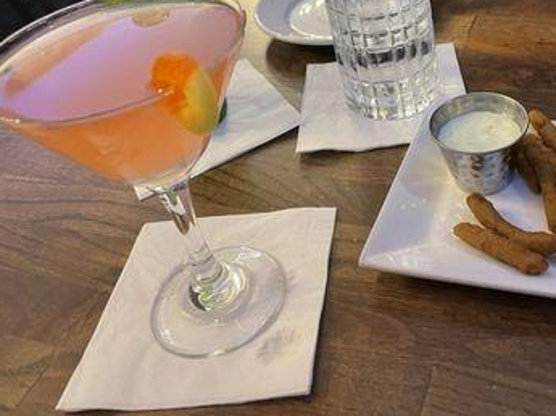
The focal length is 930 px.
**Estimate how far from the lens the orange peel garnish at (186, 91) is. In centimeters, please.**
The orange peel garnish at (186, 91) sits about 41 cm away.

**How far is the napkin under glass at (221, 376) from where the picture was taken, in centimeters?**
Looks like 43 cm.

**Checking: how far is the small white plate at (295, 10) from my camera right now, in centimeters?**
I'd say 69 cm.

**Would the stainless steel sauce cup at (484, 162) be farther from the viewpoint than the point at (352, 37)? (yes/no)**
No

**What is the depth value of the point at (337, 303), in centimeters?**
The point at (337, 303) sits about 46 cm away.

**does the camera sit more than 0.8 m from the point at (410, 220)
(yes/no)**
No

